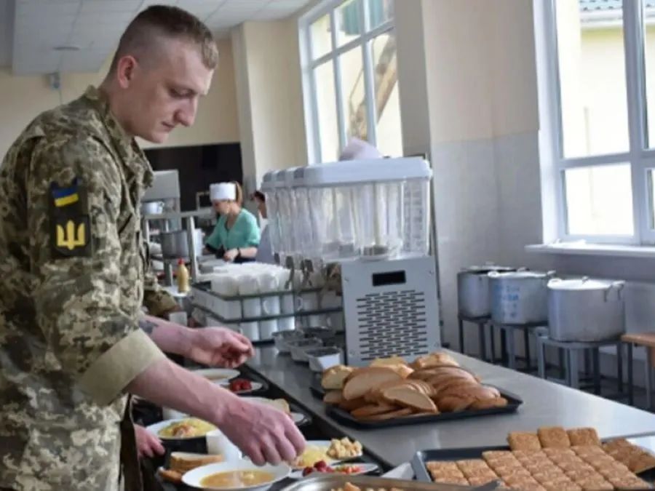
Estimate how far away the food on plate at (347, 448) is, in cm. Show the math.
Edge pixels: (326, 451), (362, 448)
True span ≈ 7.4 cm
Apparent span = √((362 - 326)² + (451 - 448)²) = 36 px
Focal length ≈ 930 px
Depth = focal length × true span / apparent span = 930 × 7.4 / 36 = 191.2 cm
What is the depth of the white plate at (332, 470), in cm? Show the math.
Edge pixels: (292, 473), (378, 467)
True span ≈ 16.6 cm
Apparent span = √((378 - 292)² + (473 - 467)²) = 86 px
Depth = focal length × true span / apparent span = 930 × 16.6 / 86 = 179.5 cm
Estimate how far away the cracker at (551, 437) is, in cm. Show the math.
Edge pixels: (537, 437), (568, 436)
True span ≈ 5.8 cm
Apparent span = √((568 - 537)² + (437 - 436)²) = 31 px
Depth = focal length × true span / apparent span = 930 × 5.8 / 31 = 174.0 cm
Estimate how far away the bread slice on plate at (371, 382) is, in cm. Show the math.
Edge pixels: (342, 397), (397, 372)
True span ≈ 13.9 cm
Apparent span = √((397 - 342)² + (397 - 372)²) = 60 px
Depth = focal length × true span / apparent span = 930 × 13.9 / 60 = 215.4 cm
